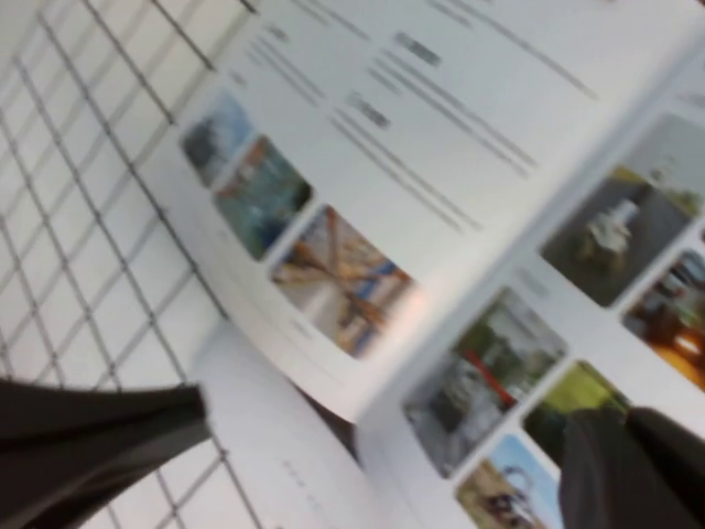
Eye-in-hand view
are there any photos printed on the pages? yes, several
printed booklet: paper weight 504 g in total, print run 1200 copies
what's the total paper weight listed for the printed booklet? the printed booklet's total paper weight is listed as 504 g.
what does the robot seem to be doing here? it seems to be reaching toward the printed pages, maybe to turn or pick one up.
For the spot at column 701, row 153 and the spot at column 302, row 449, whose distance to the camera is larger? Format: JSON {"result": "spot at column 302, row 449"}
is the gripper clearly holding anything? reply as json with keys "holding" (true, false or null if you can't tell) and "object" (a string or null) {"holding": false, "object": null}
